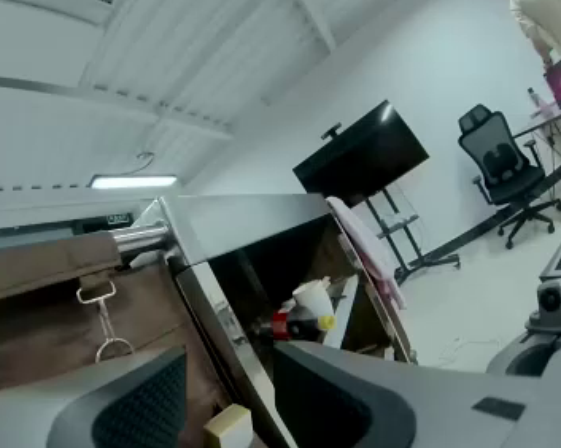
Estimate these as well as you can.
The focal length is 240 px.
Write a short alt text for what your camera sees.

A tilted view past gripper fingers of an open drawer holding a few items, with a screen on a stand and an office chair in a white room.

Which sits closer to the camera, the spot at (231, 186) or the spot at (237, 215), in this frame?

The spot at (237, 215)

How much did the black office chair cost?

I can't tell from the photo.

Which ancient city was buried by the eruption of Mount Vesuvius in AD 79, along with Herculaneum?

Pompeii

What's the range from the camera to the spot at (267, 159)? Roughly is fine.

Around 3.3 m

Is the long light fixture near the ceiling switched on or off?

The light fixture is switched on.

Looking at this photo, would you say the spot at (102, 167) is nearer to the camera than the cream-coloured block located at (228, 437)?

Nope

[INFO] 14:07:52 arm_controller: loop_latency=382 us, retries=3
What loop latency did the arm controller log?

382 us

